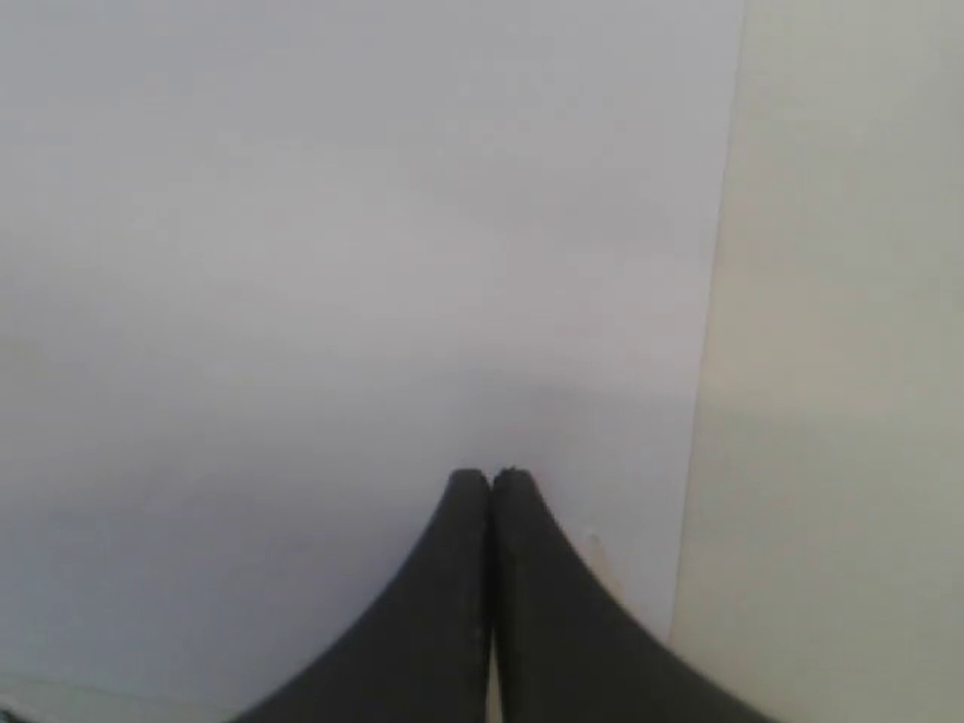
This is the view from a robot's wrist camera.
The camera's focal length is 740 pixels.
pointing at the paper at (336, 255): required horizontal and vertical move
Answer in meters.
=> left: 0.031, up: 0.034
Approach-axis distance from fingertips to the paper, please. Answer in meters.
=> 0.043
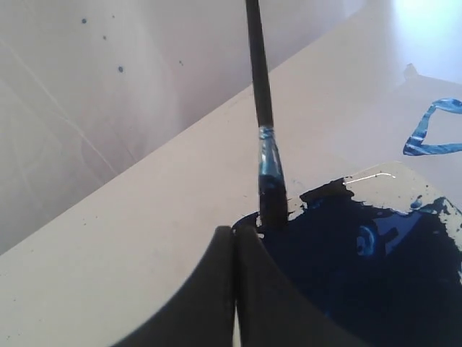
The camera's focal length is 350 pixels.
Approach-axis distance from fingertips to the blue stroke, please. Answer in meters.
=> 0.348
